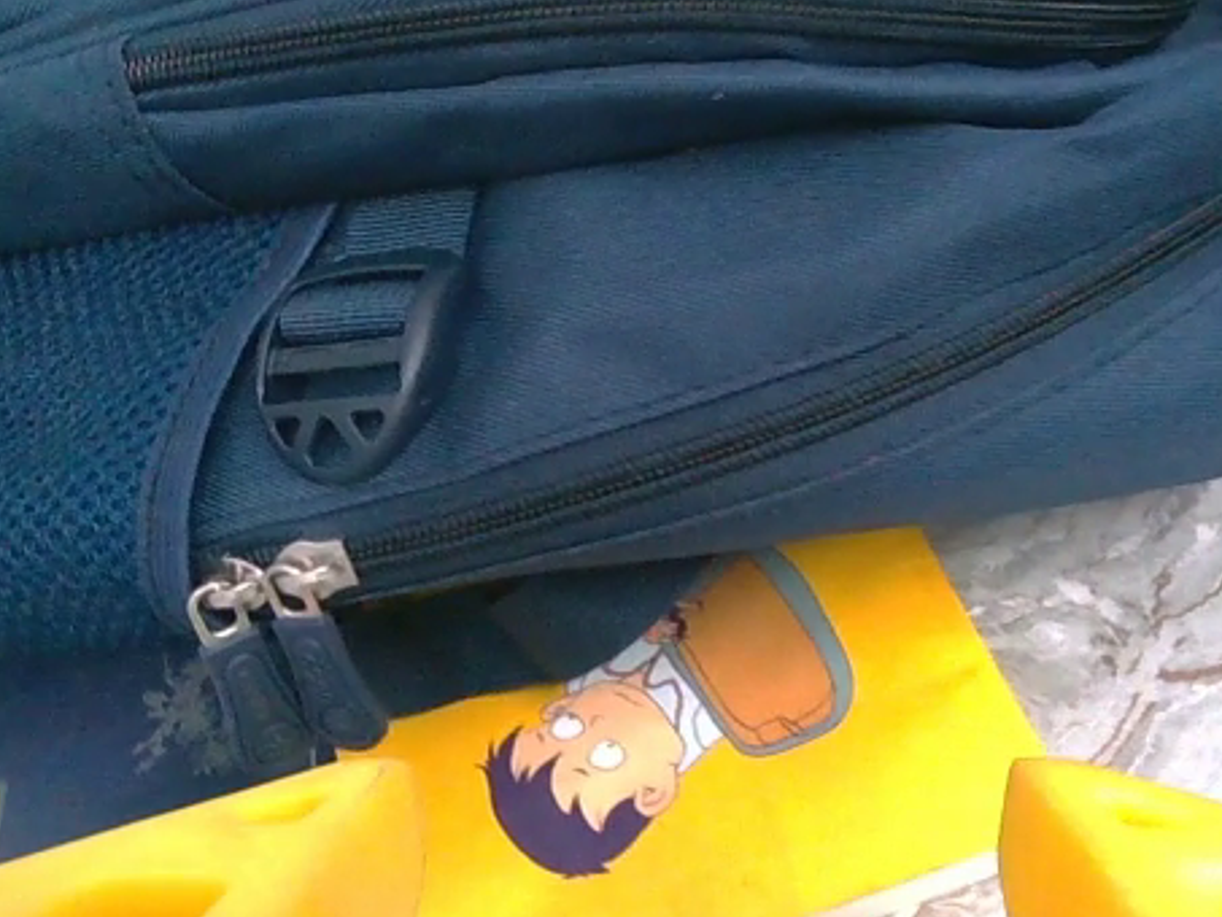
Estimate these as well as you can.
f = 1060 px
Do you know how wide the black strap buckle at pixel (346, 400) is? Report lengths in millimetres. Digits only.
32
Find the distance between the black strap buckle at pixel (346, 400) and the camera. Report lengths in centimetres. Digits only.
16.7
